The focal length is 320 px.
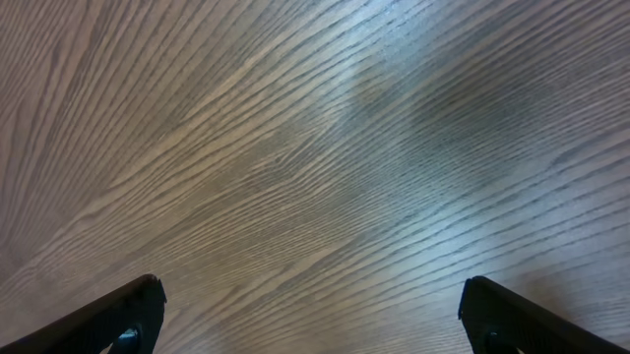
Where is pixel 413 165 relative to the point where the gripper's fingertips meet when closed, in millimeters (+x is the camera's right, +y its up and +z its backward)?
(73, 42, -134)

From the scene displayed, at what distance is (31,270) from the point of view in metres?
0.47

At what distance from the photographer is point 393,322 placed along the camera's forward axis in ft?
0.97

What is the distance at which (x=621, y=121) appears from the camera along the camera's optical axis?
181 millimetres

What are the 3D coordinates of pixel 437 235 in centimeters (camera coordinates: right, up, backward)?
(9.7, -4.6, -24.5)

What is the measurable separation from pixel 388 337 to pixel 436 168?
0.18m

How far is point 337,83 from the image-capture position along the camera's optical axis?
8.72 inches

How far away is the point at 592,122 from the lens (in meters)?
0.18

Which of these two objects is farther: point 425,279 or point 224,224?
point 224,224

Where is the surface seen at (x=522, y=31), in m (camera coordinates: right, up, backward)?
(0.118, 0.081, -0.178)

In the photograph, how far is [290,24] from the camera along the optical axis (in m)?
0.21

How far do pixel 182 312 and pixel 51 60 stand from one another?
0.30 meters

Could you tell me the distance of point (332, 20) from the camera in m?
0.21

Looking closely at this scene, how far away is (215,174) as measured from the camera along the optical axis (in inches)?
11.33

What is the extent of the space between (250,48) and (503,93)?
17.1 cm

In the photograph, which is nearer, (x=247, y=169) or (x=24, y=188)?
(x=247, y=169)

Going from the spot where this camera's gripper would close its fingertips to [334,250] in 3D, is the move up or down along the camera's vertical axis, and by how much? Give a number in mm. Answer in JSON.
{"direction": "down", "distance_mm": 31}

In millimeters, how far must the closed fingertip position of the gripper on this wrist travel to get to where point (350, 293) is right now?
218

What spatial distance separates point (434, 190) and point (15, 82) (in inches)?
16.15

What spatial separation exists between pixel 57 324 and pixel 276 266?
0.26 m

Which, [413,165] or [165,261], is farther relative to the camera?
[165,261]

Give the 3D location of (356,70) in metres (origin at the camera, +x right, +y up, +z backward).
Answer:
(0.030, 0.071, -0.214)

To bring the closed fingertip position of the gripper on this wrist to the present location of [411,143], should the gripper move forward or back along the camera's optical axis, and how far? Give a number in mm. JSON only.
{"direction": "forward", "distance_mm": 128}

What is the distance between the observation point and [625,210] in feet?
0.65

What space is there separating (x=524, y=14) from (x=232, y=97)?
0.646 ft

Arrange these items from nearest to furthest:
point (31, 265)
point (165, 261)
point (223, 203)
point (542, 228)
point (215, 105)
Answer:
point (542, 228)
point (215, 105)
point (223, 203)
point (165, 261)
point (31, 265)

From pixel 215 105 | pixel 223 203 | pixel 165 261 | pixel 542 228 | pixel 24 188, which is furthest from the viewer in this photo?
pixel 24 188
